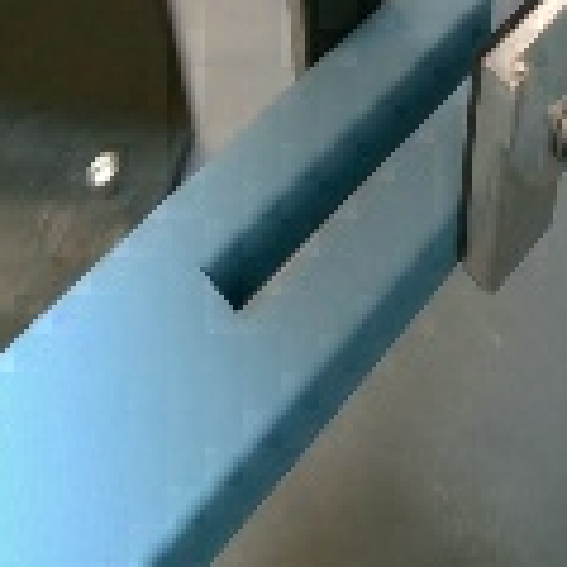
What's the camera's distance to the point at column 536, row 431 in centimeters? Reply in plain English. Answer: Somewhere near 21.8 cm.
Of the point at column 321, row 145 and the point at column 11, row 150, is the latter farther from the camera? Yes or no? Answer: Yes.
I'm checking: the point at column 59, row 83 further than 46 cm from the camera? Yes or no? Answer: No.
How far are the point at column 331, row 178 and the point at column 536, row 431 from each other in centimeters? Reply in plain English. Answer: approx 11.3 cm
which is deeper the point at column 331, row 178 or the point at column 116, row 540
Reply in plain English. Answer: Farther: the point at column 331, row 178
